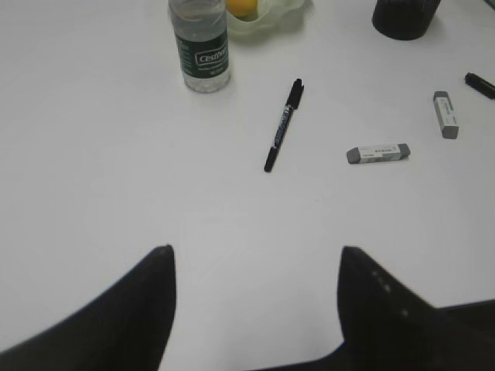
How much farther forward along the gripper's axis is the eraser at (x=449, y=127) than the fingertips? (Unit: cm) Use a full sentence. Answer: To be level with the eraser at (x=449, y=127), the gripper must still advance 32.0 centimeters.
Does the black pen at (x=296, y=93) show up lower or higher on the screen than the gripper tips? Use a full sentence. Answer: The black pen at (x=296, y=93) is higher in the image.
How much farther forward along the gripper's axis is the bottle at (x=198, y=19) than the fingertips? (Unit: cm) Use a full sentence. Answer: To be level with the bottle at (x=198, y=19), the gripper must still advance 31.6 centimeters.
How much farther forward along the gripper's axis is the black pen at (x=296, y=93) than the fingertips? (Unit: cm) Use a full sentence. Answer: To be level with the black pen at (x=296, y=93), the gripper must still advance 36.2 centimeters.
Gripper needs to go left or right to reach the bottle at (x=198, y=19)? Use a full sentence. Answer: To line up with the bottle at (x=198, y=19), the gripper must shift left.
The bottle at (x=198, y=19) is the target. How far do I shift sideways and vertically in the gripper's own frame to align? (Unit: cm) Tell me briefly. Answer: Go 5.5 centimeters left and 7.8 centimeters up.
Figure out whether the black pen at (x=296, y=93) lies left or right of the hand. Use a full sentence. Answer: The lateral correction needed for the black pen at (x=296, y=93) is to the right.
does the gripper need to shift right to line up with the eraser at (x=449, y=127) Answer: Yep
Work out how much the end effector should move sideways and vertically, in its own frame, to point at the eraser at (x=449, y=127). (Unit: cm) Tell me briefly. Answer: The gripper should go 22.2 centimeters right and 3.5 centimeters down.
